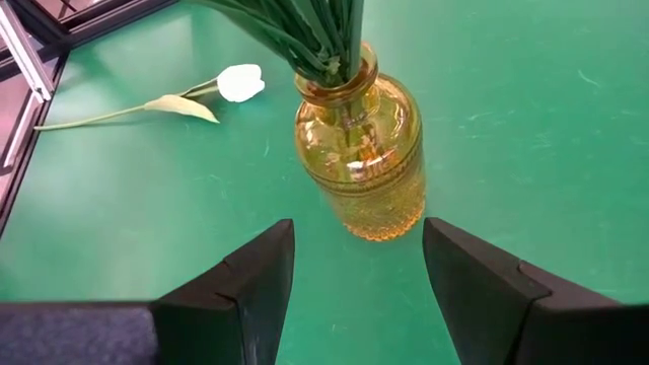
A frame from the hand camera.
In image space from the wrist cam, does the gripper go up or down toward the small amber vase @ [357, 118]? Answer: Up
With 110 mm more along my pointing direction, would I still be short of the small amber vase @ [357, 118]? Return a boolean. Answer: False
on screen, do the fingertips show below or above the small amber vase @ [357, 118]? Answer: Below
